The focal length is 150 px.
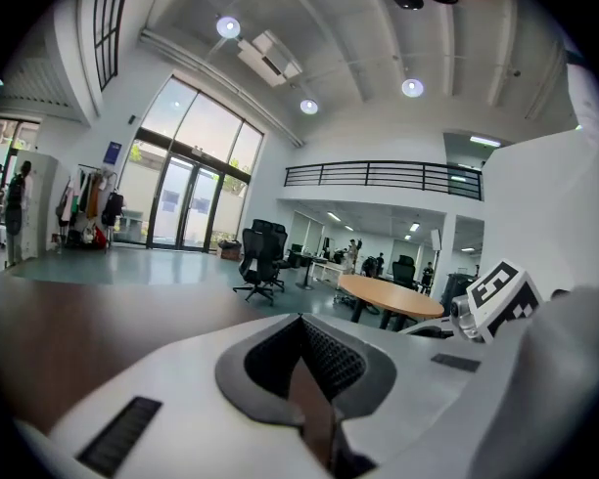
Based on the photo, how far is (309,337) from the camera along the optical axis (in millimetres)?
93

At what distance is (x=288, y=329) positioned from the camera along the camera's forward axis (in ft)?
0.296

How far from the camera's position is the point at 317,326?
0.088 meters

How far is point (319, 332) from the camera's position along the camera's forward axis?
0.275ft

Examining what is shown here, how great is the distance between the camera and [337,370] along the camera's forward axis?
0.065m

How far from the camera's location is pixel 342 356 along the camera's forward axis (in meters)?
0.065

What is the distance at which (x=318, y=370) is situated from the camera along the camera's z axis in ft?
0.258
